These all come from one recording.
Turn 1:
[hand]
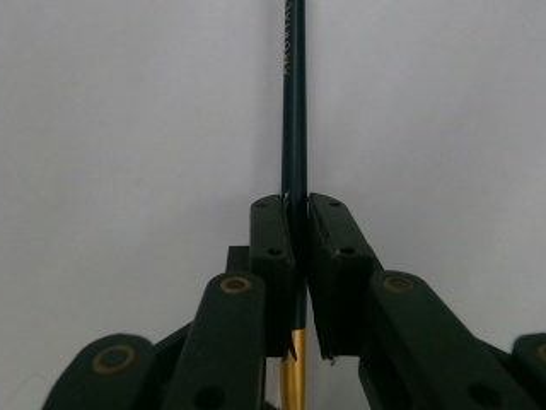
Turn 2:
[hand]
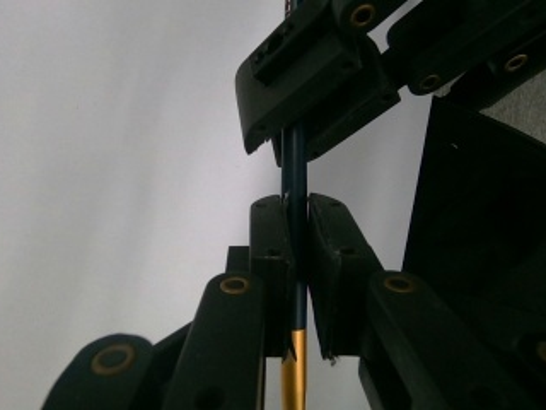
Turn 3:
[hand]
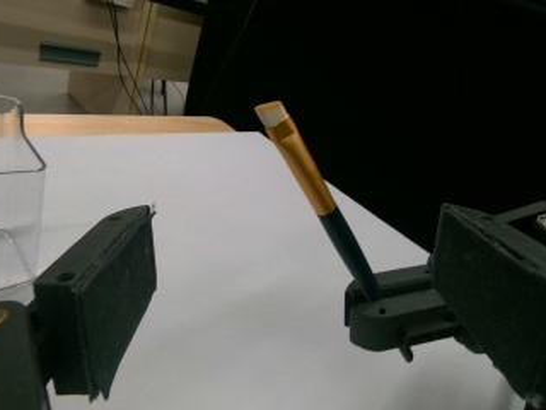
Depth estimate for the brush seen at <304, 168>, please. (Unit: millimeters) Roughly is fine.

112 millimetres or so.

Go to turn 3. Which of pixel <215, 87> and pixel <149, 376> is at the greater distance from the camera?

Pixel <215, 87> is deeper.

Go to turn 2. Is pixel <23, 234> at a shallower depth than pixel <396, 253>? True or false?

true

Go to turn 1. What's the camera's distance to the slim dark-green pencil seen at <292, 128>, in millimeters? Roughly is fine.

Looks like 102 millimetres.

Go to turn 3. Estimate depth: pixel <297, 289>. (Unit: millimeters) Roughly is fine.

Roughly 325 millimetres from the viewpoint.

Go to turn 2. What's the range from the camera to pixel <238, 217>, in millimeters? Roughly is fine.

About 211 millimetres.

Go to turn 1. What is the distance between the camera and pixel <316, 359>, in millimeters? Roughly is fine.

Roughly 110 millimetres from the viewpoint.

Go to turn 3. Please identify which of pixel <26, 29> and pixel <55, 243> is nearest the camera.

The nearer one is pixel <55, 243>.

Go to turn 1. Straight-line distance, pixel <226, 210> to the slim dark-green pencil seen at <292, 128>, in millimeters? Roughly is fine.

I get 33 millimetres.

